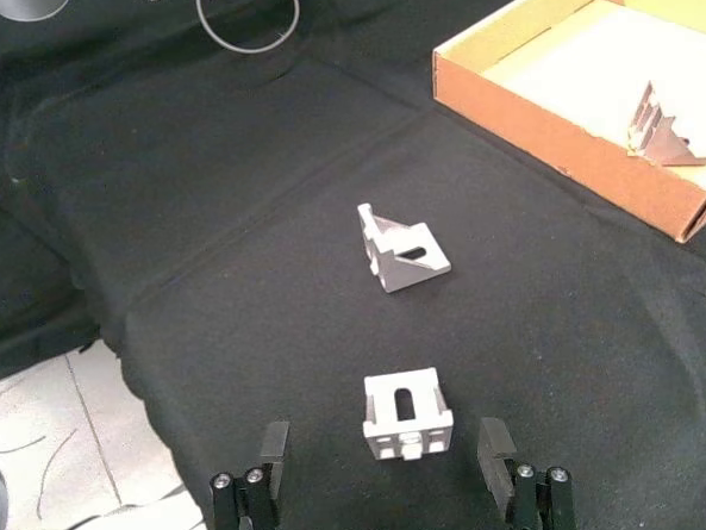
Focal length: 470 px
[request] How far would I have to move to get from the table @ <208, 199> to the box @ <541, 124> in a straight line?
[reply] about 22 cm
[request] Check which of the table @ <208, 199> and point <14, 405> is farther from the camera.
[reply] point <14, 405>
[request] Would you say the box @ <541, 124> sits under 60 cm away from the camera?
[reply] yes
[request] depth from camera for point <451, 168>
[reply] about 32 cm
